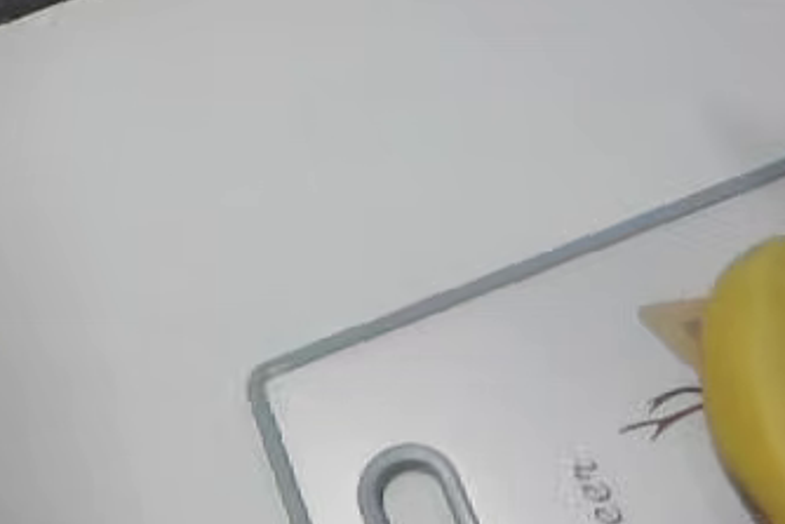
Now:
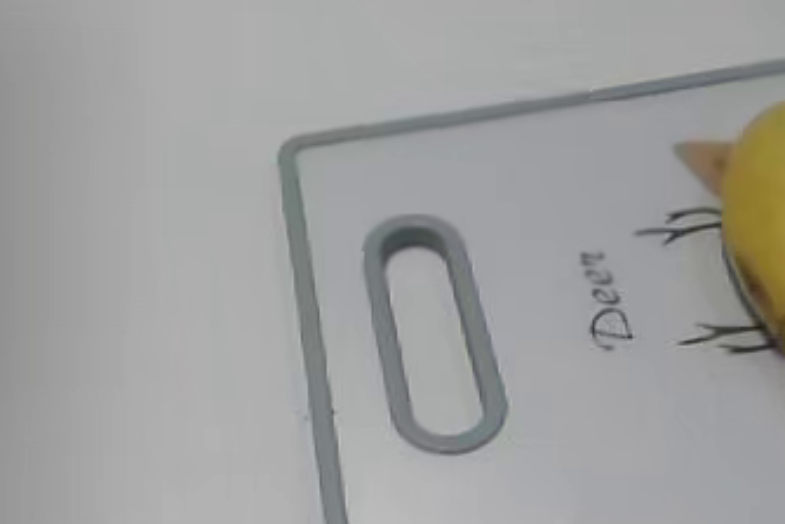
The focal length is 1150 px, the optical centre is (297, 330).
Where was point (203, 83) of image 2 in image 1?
[148, 301]
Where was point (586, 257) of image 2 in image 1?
[579, 469]
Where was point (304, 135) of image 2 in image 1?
[267, 363]
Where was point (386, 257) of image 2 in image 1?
[382, 497]
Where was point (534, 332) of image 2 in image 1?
out of view
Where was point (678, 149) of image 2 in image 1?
[643, 314]
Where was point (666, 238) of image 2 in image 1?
[653, 431]
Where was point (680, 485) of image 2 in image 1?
out of view
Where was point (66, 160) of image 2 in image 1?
[34, 429]
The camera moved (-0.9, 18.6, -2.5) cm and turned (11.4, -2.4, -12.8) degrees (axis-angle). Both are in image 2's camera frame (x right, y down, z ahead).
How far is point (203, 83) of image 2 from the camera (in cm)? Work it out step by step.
In image 1: (148, 301)
Lens distortion: small
Corrected for the turn = (148, 301) rotated by (-11.4, 2.4, 12.8) degrees = (180, 502)
Parallax in y = 502 - 83 = 419 px
Pixels from centre = 502 - 330 = 172 px
Depth = (focal length · move down - pixels from centre · move ahead) / parallax = (1150 · 18.6 - 172 · (-2.5)) / 419 = (21390 - (-430)) / 419 = 21820 / 419 = 52.1 cm
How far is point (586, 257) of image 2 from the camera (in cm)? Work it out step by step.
In image 1: (579, 469)
Lens distortion: small
Corrected for the turn = (579, 469) rotated by (-11.4, 2.4, 12.8) degrees = (579, 781)
Parallax in y = 781 - 257 = 524 px
Pixels from centre = 781 - 330 = 451 px
Depth = (focal length · move down - pixels from centre · move ahead) / parallax = (1150 · 18.6 - 451 · (-2.5)) / 524 = (21390 - (-1127.5)) / 524 = 22517.5 / 524 = 43.0 cm
